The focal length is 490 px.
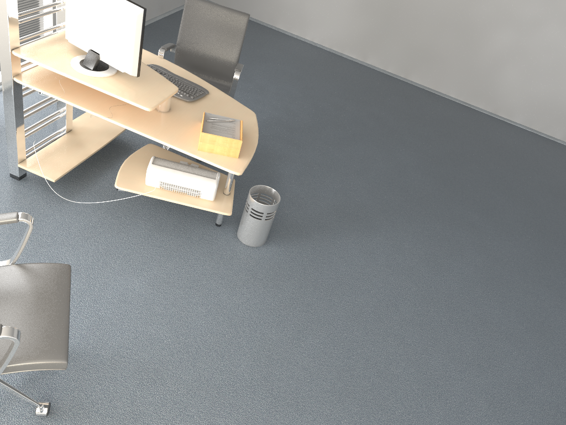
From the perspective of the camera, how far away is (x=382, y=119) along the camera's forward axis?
546cm

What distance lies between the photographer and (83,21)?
8.64 ft

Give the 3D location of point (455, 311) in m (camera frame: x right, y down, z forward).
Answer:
(1.18, 0.68, 3.37)

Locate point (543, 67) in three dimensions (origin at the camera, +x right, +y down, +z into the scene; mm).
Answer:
(3217, -1784, 6051)

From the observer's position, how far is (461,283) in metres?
3.62

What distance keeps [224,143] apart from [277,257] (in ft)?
3.18

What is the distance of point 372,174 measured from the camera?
448 centimetres

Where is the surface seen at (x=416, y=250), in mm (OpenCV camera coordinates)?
(1027, 296, 3771)

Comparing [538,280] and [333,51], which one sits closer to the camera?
[538,280]

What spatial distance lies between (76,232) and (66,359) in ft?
4.41

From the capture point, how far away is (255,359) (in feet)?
8.64

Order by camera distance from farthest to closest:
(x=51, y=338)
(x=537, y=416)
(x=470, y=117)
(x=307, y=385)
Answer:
(x=470, y=117) > (x=537, y=416) > (x=307, y=385) > (x=51, y=338)

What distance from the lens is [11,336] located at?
1.54 m

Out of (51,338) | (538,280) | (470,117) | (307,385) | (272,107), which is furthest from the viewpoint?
(470,117)

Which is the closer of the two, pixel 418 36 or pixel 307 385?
pixel 307 385

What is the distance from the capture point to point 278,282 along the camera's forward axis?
3114mm

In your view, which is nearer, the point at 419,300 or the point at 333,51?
the point at 419,300

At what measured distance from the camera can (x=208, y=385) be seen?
96.1 inches

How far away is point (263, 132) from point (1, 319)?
120 inches

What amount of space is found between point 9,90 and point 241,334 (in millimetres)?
1902

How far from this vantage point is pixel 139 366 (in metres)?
2.42

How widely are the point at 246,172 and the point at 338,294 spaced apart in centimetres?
132

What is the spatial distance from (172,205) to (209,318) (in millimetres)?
972
